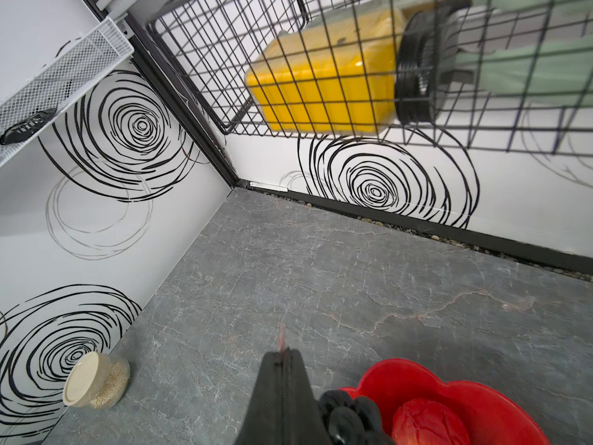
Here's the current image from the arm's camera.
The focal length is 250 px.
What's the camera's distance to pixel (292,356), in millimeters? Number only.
88

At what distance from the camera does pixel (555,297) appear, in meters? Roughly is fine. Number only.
0.31

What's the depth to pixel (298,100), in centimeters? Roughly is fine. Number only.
14

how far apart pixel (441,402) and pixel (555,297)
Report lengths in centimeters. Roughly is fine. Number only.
18

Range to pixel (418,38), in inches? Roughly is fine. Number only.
4

